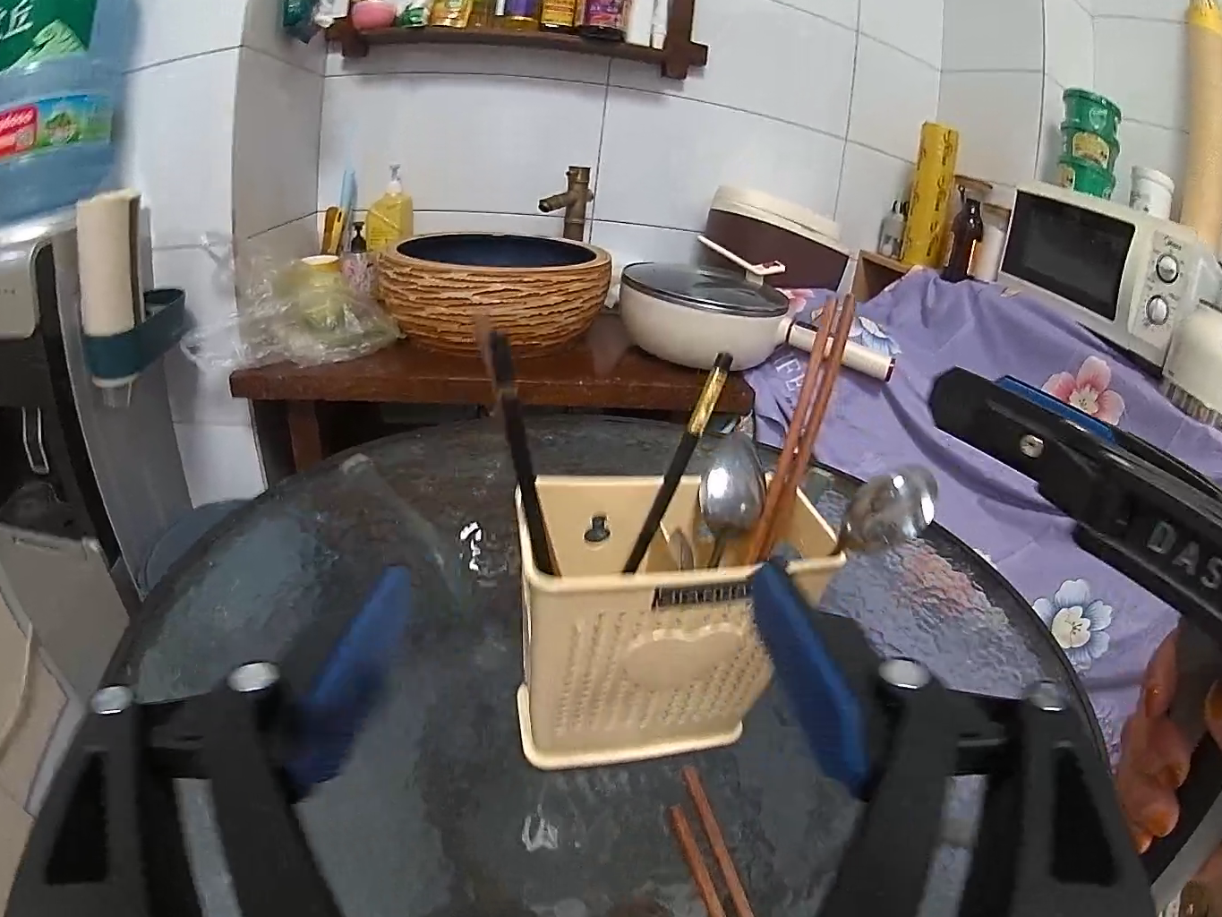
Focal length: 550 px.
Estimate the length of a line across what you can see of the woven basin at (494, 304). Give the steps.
True span ≈ 36.3 cm
Edges: (376, 294), (607, 294)
Span in the image = 607 - 376 = 231 px
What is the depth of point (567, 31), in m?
0.865
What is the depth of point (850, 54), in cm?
99.5
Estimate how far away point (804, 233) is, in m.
0.950
